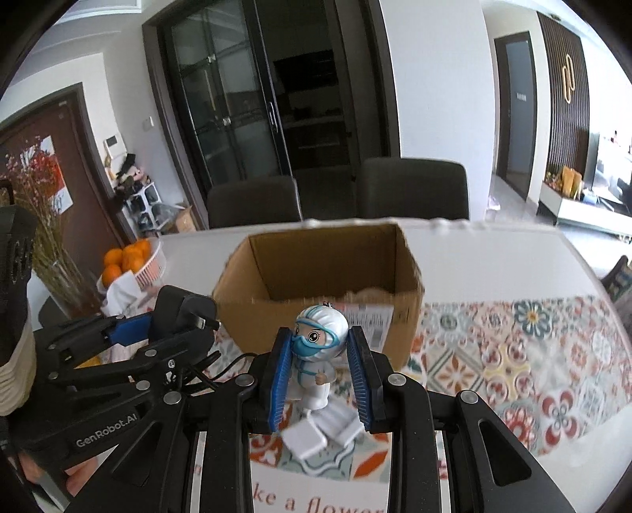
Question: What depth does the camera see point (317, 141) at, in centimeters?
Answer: 299.3 centimeters

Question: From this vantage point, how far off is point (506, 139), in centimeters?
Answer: 227.7 centimeters

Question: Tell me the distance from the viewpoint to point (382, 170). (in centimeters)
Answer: 73.6 centimeters

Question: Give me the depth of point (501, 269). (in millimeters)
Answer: 420 millimeters

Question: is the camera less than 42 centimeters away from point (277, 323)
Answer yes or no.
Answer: yes

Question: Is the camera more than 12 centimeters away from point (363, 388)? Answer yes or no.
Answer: no

